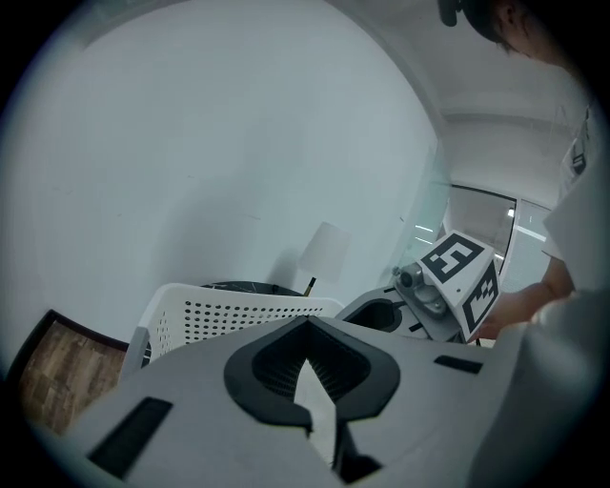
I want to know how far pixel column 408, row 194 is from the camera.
~93.9 centimeters

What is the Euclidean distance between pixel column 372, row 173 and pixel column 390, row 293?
~79.0 centimeters

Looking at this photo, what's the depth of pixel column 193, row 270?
~49.2 centimeters

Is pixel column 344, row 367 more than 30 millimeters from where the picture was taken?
yes

